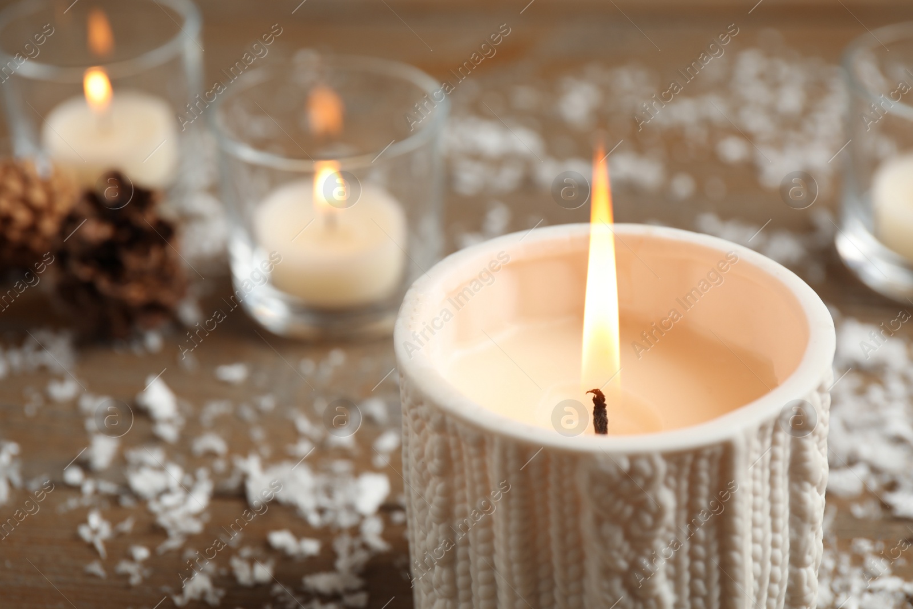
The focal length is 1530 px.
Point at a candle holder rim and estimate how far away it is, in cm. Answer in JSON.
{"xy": [634, 442], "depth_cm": 25.6}
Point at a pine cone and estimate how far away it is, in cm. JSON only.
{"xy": [118, 261], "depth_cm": 39.1}
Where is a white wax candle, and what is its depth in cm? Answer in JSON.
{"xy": [642, 383], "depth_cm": 29.3}
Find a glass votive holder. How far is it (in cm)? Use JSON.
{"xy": [331, 191], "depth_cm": 39.9}
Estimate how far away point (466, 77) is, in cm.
50.7
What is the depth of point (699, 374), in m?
0.294
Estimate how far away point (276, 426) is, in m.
0.361
